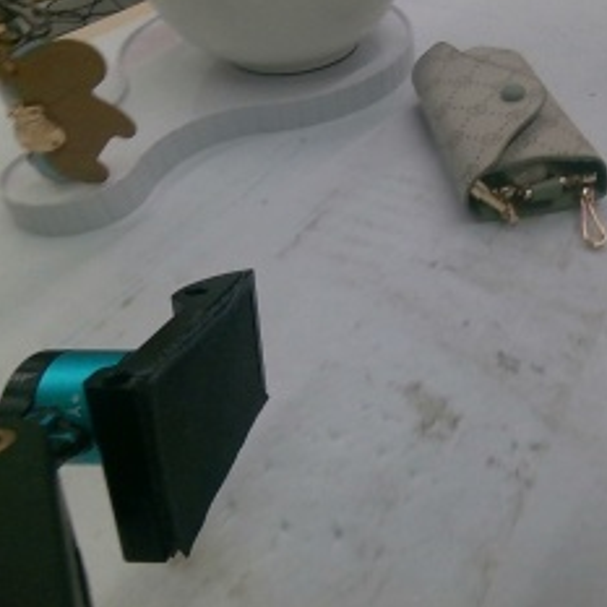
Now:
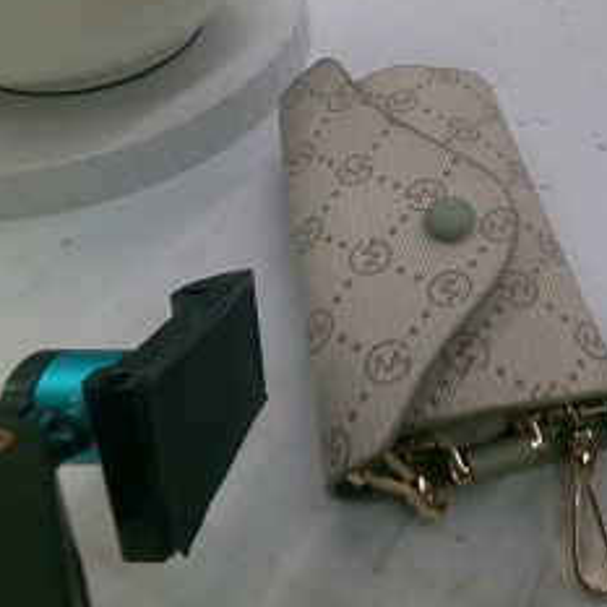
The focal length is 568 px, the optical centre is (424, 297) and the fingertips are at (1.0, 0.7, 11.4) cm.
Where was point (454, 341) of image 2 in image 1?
[520, 135]
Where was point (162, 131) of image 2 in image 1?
[348, 87]
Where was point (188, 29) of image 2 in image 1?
[353, 43]
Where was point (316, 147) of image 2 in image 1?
[440, 77]
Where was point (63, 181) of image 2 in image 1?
[296, 110]
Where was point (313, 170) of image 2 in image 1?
[441, 86]
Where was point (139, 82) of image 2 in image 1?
[327, 69]
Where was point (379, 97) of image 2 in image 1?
[471, 56]
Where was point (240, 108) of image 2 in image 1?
[385, 79]
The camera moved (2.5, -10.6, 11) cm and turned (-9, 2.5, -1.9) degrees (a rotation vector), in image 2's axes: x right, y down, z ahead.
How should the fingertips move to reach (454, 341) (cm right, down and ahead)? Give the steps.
In image 1: (520, 135)
Lens distortion: small
Without the rotation = (520, 135) rotated by (9, -2.5, 1.9) degrees = (507, 38)
Disparity in y = 38 - 341 = -303 px
Pixels from centre = 38 - 297 = -259 px
Depth = (focal length · move down - pixels from centre · move ahead) / disparity = (568 · (-10.6) - (-259) · 11) / (-303) = (-6020.8 - (-2849)) / (-303) = -3171.8 / (-303) = 10.5 cm
Right of the camera = (x - centre x) · depth / focal length = (454 - 424) · 10.5 / 568 = 0.6 cm
Down from the camera = (y - centre y) · depth / focal length = (341 - 297) · 10.5 / 568 = 0.8 cm
From the fingertips = (right, down, depth) - fingertips = (0.6, 0.8, 10.5) - (1.0, 0.7, 11.4) = (-0.4, 0.1, -0.9) cm
Between the fingers? yes
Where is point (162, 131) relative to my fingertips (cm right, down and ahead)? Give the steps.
In image 1: (348, 87)
Lens distortion: small
Without the rotation = (348, 87) rotated by (9, -2.5, 1.9) degrees = (325, -27)
Disparity in x = 325 - 162 = 163 px
Pixels from centre = 325 - 424 = -99 px
Depth = (focal length · move right - pixels from centre · move ahead) / disparity = (568 · 2.5 - (-99) · 11) / 163 = (1420 - (-1089)) / 163 = 2509 / 163 = 15.4 cm
Right of the camera = (x - centre x) · depth / focal length = (162 - 424) · 15.4 / 568 = -7.1 cm
Down from the camera = (y - centre y) · depth / focal length = (131 - 297) · 15.4 / 568 = -4.5 cm
From the fingertips = (right, down, depth) - fingertips = (-7.1, -4.5, 15.4) - (1.0, 0.7, 11.4) = (-8.1, -5.2, 4.0) cm
Between the fingers? no
